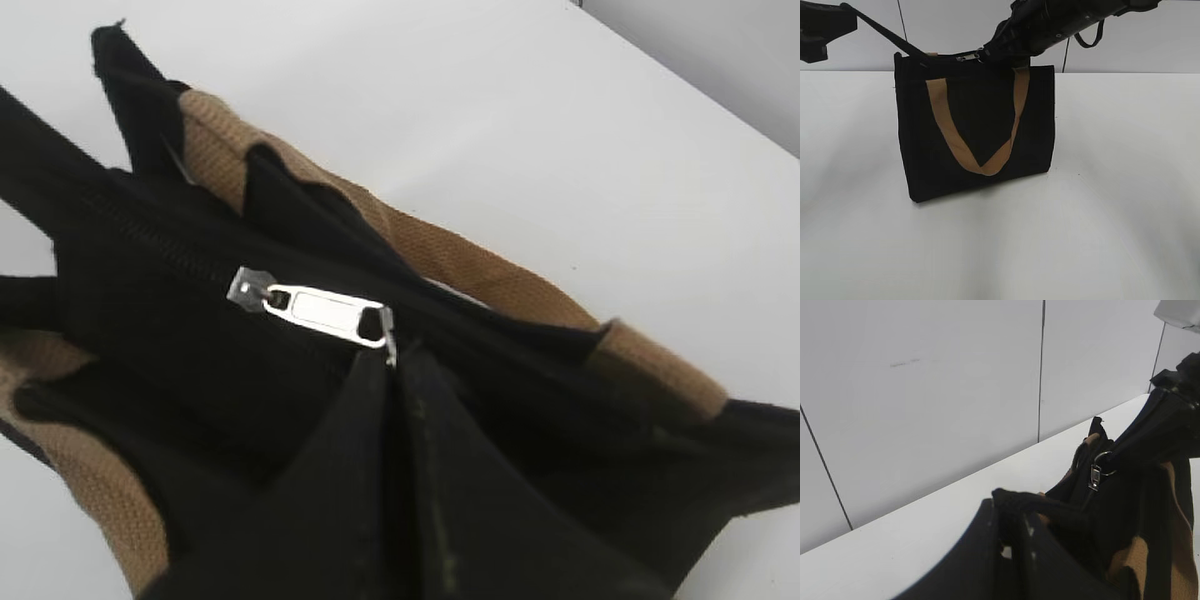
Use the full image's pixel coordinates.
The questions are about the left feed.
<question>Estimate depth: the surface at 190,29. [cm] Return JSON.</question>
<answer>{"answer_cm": 43.5}</answer>
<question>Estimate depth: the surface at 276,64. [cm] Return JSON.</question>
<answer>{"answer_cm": 41.0}</answer>
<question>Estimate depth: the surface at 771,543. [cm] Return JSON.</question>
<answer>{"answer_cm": 26.2}</answer>
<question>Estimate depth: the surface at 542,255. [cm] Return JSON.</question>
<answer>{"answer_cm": 32.9}</answer>
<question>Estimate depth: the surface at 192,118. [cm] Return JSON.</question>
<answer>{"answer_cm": 17.4}</answer>
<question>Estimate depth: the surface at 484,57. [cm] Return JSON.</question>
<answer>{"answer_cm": 38.8}</answer>
